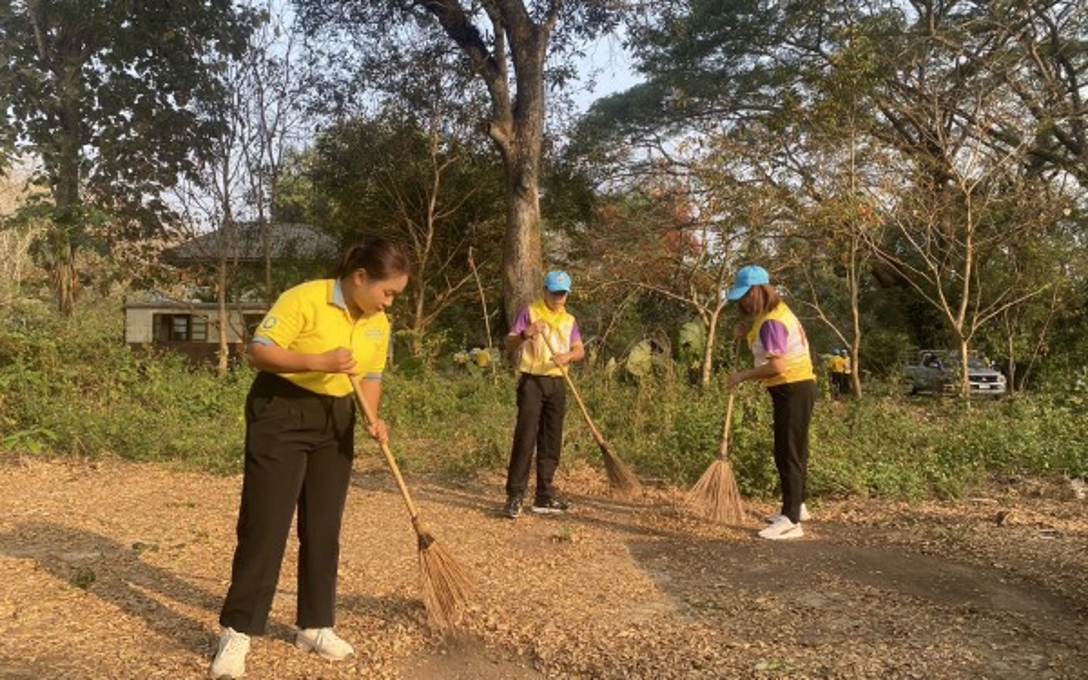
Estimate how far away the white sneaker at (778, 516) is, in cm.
599.2
